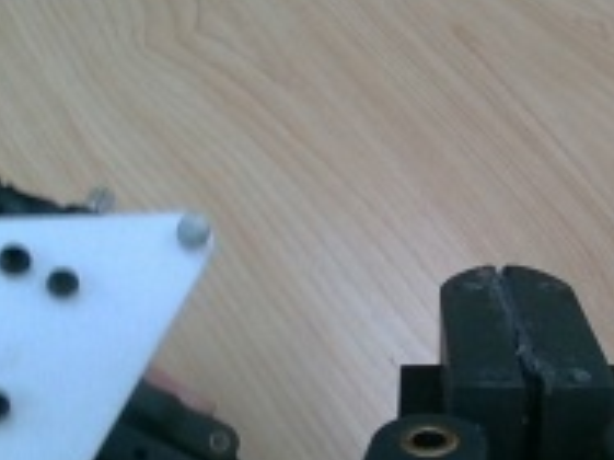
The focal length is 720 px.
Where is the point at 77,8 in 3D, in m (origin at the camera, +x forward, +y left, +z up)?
(0.405, 0.114, 0.112)

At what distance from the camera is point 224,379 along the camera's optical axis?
0.25m

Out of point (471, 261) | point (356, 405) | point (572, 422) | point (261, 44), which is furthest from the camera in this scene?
point (261, 44)

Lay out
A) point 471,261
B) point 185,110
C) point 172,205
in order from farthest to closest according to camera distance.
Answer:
point 185,110, point 172,205, point 471,261

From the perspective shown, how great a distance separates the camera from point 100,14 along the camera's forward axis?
0.40m

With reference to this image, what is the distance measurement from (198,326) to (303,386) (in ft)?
0.15

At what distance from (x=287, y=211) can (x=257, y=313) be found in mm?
49

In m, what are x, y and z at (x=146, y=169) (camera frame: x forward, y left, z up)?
(0.325, 0.066, 0.025)

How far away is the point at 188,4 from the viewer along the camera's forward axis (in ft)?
1.30

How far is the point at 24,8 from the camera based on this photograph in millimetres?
410

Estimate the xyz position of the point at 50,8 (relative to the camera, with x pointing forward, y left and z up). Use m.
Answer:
(0.408, 0.127, 0.112)

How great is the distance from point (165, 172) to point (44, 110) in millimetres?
75

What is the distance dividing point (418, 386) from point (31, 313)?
2.29 inches

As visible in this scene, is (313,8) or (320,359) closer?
(320,359)

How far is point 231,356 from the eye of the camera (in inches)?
10.22

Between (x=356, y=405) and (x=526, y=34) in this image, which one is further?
(x=526, y=34)

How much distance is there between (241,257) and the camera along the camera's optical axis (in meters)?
0.29

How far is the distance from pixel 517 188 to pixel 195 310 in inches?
5.37

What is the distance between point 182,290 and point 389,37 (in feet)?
0.87

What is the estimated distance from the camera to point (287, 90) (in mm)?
345

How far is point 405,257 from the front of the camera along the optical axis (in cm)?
27.5

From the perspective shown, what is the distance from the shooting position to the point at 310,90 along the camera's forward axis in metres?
0.34
